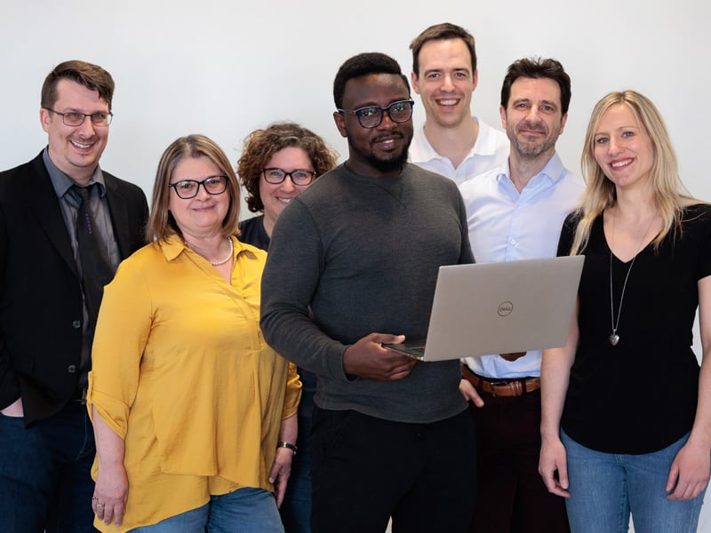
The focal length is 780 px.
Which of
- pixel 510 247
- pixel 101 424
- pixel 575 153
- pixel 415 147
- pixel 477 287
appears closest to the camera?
pixel 477 287

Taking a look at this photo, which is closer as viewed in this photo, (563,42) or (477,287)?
(477,287)

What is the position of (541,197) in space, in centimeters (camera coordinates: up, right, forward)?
(24, 64, 265)

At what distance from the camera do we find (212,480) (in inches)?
87.7

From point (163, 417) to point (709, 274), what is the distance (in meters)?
1.56

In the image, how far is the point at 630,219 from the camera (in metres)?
2.29

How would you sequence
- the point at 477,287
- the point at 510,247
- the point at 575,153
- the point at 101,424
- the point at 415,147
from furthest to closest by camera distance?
the point at 575,153
the point at 415,147
the point at 510,247
the point at 101,424
the point at 477,287

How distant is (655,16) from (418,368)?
2426 millimetres

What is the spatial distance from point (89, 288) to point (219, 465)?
0.74 metres

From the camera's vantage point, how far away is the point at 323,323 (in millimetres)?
2029

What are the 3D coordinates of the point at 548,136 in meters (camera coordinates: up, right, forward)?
(0.45, 0.66, 2.65)

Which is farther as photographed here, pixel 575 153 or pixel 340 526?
pixel 575 153

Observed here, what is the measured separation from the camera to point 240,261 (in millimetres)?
2398

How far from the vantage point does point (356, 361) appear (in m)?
1.82

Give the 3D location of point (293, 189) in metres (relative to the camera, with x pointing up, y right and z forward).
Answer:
(0.27, -0.22, 2.70)

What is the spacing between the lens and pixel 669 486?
2092 millimetres

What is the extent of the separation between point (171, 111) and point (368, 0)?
102cm

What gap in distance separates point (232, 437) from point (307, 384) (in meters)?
0.40

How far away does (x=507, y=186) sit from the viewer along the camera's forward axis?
2.69 metres

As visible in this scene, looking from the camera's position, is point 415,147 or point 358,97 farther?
point 415,147

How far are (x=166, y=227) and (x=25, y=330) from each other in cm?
59

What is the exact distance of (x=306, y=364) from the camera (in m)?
1.91

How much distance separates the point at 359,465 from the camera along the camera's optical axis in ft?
6.41
